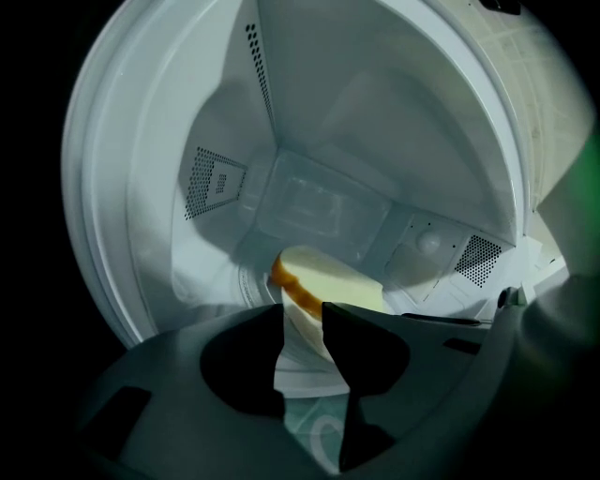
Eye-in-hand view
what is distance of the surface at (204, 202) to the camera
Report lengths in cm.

Roughly 11.3 cm

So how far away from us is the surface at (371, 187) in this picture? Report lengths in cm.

Roughly 26.3 cm

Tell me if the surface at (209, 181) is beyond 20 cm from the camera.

Nope

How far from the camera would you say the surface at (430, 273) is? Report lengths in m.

Roughly 0.170 m

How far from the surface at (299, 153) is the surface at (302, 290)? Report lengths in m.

Roughly 0.227 m

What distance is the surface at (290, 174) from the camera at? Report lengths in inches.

Roughly 10.3 in

